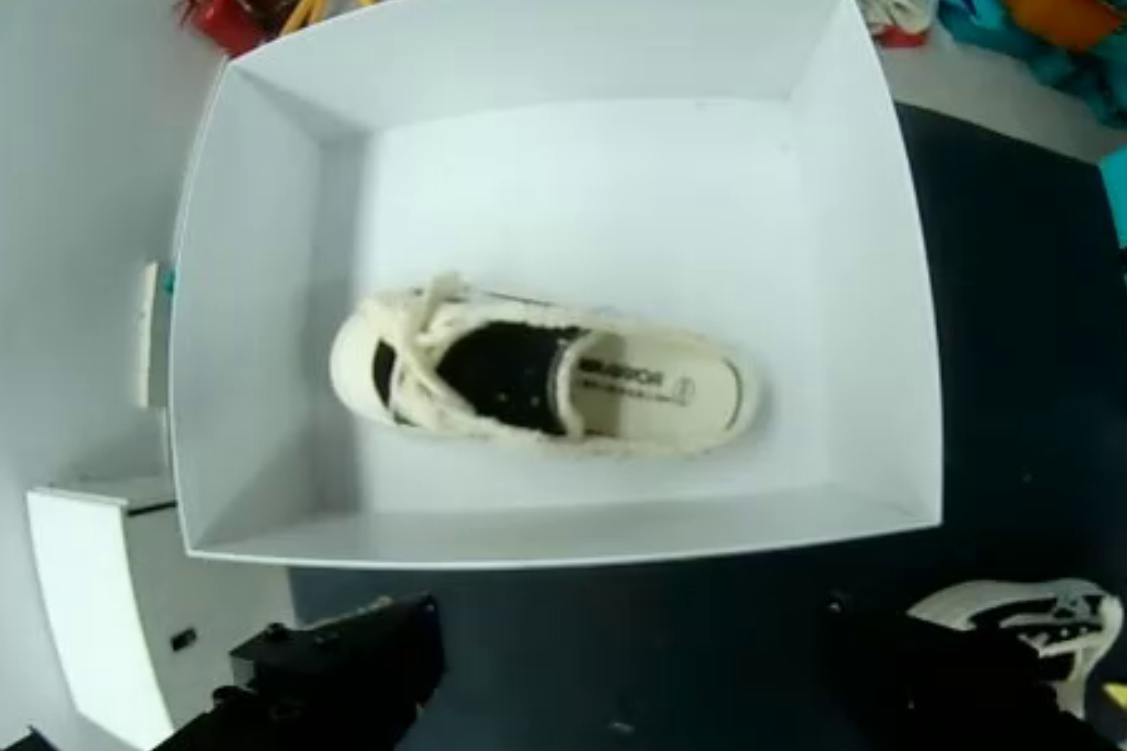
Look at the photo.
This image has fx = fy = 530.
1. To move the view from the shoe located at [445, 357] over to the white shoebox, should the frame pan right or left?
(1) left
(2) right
2
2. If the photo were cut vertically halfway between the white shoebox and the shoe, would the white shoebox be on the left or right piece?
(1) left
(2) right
2
